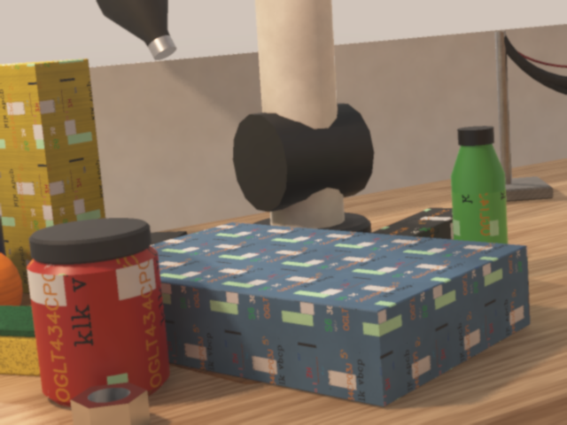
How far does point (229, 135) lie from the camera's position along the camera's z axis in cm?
147.0

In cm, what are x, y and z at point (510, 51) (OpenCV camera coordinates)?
(27.0, -19.1, 124.7)

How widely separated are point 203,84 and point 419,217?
539 mm

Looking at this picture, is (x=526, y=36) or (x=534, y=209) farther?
(x=526, y=36)

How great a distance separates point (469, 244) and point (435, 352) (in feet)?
0.418

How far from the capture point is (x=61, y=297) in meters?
0.634

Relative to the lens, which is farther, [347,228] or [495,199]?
[347,228]

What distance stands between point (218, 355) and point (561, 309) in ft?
0.879

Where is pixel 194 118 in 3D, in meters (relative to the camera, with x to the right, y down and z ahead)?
(-0.122, -0.129, 1.439)

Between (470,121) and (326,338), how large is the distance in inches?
44.19

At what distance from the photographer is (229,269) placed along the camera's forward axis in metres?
0.735

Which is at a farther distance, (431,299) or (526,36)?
(526,36)

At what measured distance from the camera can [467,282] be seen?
67.6 cm

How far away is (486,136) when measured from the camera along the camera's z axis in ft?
2.823

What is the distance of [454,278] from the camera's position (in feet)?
2.177

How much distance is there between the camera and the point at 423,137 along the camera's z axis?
1.647m

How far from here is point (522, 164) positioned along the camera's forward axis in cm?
176.1
